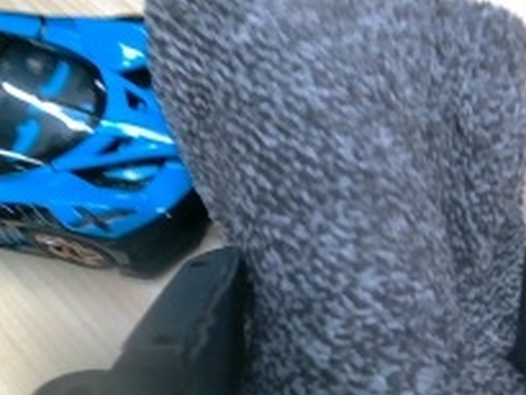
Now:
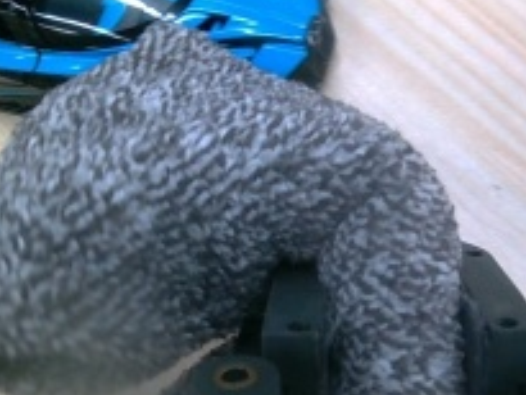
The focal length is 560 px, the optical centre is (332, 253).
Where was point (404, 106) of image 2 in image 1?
hidden
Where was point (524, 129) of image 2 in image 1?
hidden
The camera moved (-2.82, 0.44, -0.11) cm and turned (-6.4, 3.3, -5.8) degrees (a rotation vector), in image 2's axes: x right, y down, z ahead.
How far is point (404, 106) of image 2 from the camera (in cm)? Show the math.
Same point in image 1: hidden, so can't triangulate
Depth ~ 14.7 cm
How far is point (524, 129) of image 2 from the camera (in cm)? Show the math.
Same point in image 1: hidden, so can't triangulate
Depth ~ 14.3 cm
